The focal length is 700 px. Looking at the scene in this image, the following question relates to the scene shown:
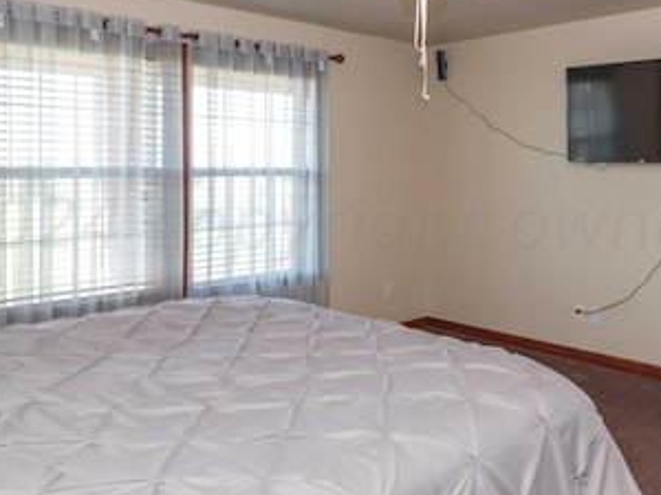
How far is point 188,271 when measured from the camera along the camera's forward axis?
436 centimetres

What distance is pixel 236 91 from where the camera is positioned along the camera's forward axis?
14.6ft

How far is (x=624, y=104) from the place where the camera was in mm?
4065

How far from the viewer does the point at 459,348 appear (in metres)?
2.40

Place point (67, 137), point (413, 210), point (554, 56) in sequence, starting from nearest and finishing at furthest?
1. point (67, 137)
2. point (554, 56)
3. point (413, 210)

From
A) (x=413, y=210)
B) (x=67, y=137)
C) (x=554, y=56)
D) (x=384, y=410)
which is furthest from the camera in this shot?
(x=413, y=210)

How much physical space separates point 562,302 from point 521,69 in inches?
66.7

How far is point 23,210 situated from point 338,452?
2739mm

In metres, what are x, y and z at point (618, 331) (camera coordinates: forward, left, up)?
(4.39, -1.90, -0.56)

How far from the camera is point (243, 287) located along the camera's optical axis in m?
4.57

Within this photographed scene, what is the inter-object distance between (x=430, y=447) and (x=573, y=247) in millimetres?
3319

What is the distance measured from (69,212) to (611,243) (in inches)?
127

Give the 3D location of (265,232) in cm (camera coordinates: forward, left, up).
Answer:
(465, 39, 10)

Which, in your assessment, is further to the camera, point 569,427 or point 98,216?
point 98,216

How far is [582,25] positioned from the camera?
4.39 metres

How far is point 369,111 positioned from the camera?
516 cm

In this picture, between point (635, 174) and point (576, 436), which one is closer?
point (576, 436)

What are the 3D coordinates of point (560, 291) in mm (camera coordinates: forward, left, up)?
(4718, -1623, -310)

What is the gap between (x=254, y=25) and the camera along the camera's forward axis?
4546 millimetres

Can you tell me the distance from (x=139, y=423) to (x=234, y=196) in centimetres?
273

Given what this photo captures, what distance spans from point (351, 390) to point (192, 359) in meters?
0.64

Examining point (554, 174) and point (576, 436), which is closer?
point (576, 436)

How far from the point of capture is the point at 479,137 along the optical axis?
5176mm
